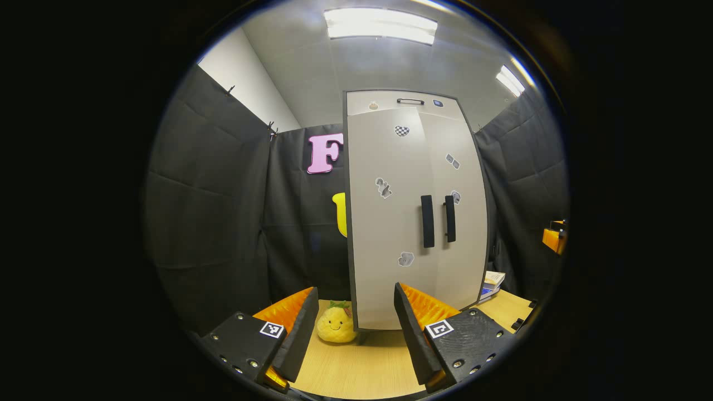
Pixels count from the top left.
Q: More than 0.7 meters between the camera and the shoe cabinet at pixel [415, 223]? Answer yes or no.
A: no
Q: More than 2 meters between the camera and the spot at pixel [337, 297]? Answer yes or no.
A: no
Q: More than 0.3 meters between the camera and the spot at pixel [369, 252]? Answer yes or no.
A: yes
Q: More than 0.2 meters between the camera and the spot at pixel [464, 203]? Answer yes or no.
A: yes
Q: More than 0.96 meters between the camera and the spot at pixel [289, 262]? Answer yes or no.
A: yes
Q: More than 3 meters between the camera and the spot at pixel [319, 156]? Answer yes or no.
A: no
